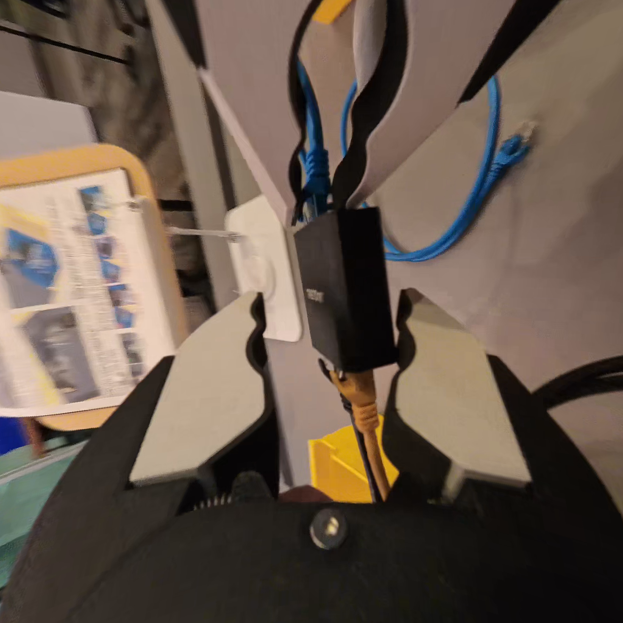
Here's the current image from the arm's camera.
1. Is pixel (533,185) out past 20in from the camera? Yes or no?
No
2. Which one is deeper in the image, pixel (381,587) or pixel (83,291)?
Pixel (83,291)
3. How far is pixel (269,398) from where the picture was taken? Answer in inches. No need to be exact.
3in
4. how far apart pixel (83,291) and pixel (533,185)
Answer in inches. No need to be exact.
19in
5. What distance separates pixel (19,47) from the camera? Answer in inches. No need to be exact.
159in
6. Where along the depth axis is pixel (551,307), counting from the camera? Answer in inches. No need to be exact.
9in
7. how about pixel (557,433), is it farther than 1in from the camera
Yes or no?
Yes
